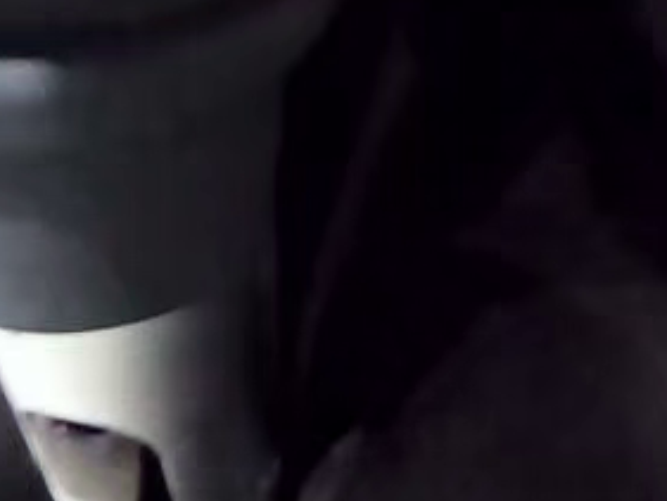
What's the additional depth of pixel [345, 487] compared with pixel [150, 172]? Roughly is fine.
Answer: Pixel [345, 487] is 28 millimeters farther back.
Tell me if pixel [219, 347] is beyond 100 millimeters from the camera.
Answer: no
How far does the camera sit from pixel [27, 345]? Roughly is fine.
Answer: Approximately 68 millimeters.
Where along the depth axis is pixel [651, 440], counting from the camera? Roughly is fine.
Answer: About 78 millimeters from the camera.
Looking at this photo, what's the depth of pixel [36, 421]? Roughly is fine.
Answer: It's 74 millimeters away.
